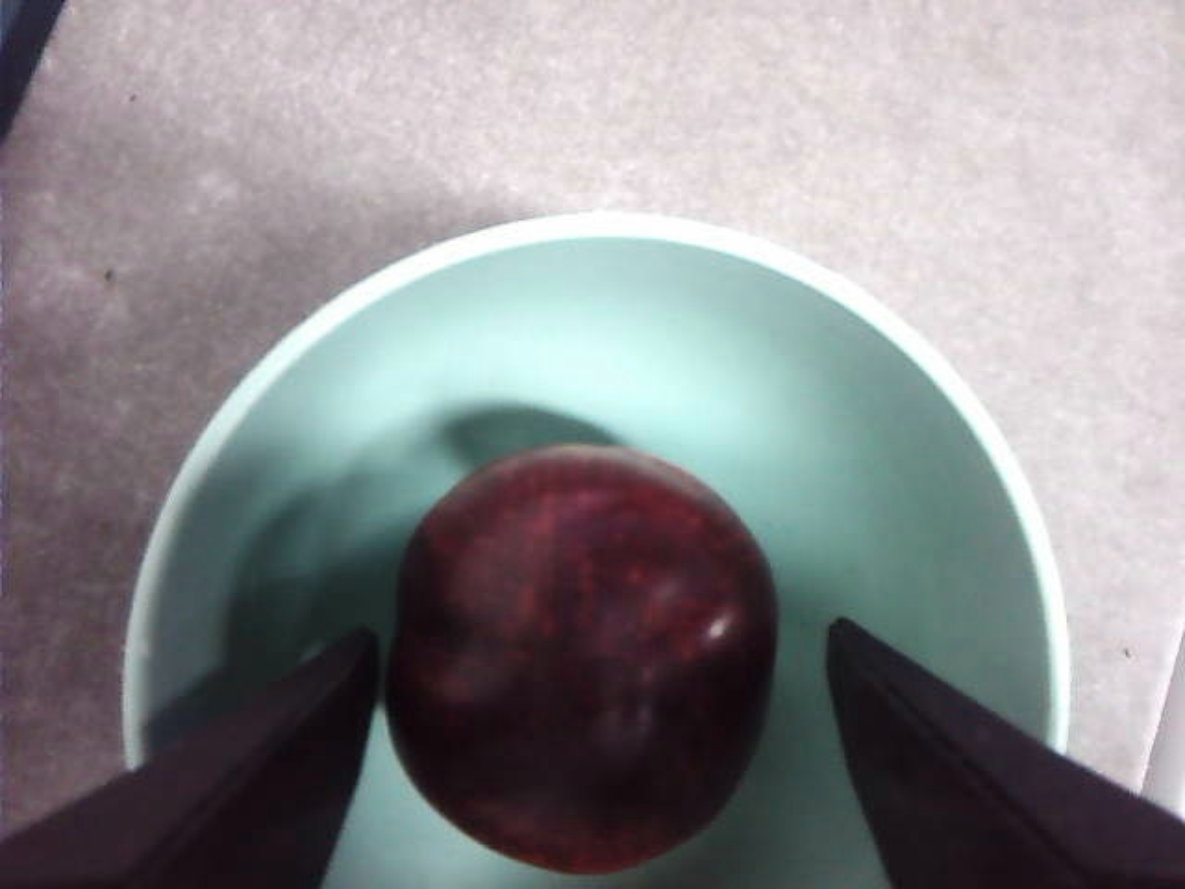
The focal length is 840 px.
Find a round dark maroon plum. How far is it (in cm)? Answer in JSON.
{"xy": [580, 658], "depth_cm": 10.3}
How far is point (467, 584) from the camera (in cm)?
10.8
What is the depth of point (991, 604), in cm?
12.3
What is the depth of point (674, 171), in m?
0.17
